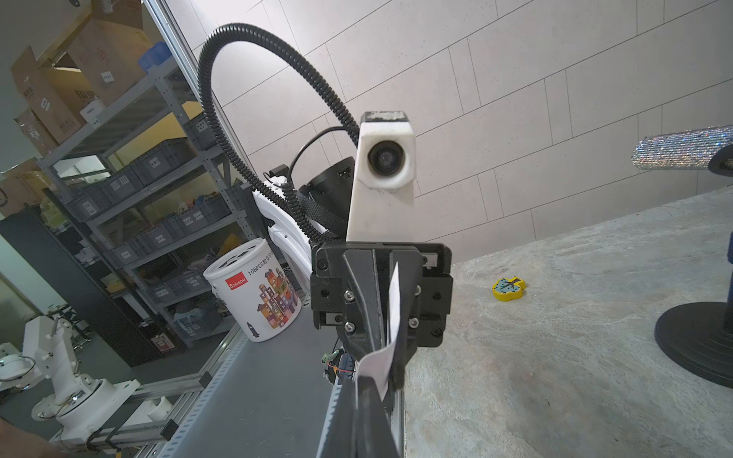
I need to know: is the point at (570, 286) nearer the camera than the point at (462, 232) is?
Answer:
yes
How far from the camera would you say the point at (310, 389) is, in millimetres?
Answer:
505 millimeters
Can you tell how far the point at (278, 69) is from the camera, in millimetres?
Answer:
617 millimeters
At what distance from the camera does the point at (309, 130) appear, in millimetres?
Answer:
660 millimeters
